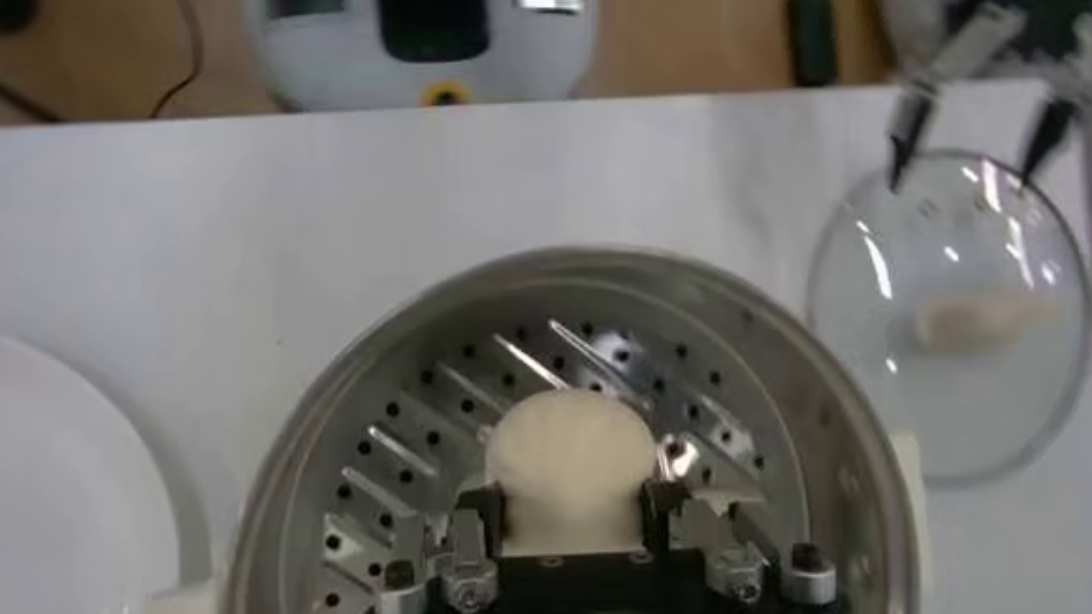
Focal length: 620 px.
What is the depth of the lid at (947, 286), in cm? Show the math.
Physical span: about 28.2 cm
Edge pixels: (869, 179), (1055, 431)
Span in the image = sqrt((1055 - 869)^2 + (431 - 179)^2) = 313 px
Distance from the camera = focal length * physical span / span in the image = 620 * 28.2 / 313 = 55.9 cm
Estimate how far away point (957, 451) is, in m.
0.531
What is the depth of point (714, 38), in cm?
130.6
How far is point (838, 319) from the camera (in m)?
0.512
